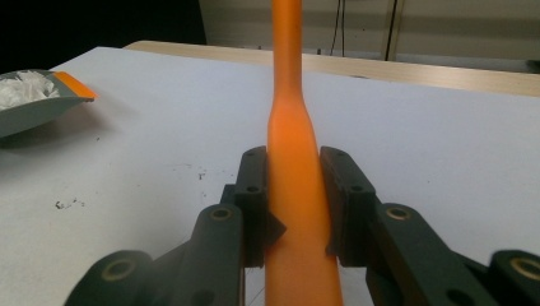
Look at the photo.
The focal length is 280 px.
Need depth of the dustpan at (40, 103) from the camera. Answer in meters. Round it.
0.29 m.
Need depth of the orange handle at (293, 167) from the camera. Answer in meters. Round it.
0.11 m.
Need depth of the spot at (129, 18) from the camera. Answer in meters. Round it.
0.97 m.
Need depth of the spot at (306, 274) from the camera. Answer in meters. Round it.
0.08 m.
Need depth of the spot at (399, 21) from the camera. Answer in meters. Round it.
1.24 m.
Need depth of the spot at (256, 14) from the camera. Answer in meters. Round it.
1.46 m.
